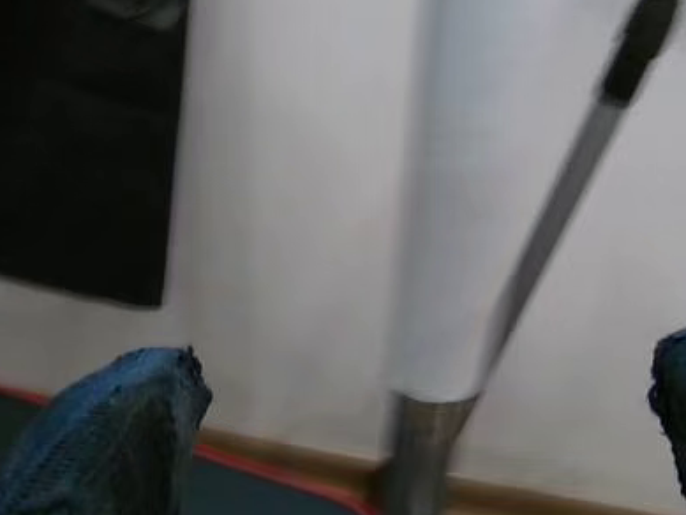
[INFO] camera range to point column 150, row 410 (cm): 8
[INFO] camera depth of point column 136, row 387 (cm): 8
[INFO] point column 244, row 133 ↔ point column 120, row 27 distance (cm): 12
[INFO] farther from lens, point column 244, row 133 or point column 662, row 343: point column 244, row 133
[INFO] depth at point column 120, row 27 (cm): 47
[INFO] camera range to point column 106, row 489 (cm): 7
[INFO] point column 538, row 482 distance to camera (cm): 84
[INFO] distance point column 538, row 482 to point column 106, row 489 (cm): 85
